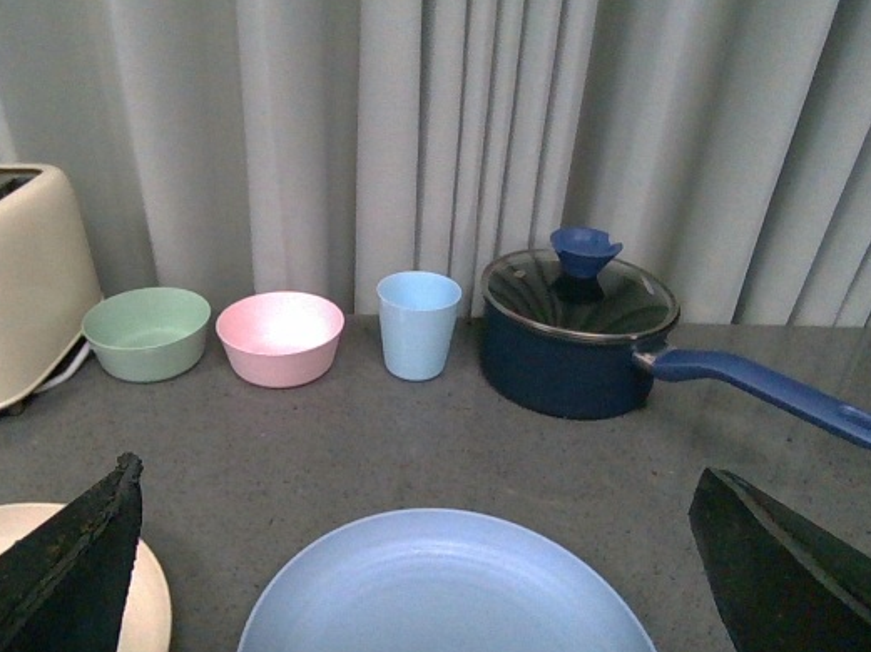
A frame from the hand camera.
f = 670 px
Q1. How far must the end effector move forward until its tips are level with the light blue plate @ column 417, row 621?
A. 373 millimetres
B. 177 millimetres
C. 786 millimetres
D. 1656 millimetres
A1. B. 177 millimetres

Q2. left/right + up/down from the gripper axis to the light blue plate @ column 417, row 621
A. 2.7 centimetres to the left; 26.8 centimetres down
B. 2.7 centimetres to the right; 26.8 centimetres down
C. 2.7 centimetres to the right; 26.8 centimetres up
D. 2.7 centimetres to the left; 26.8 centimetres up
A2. B. 2.7 centimetres to the right; 26.8 centimetres down

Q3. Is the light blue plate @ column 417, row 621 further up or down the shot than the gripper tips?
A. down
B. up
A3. A. down

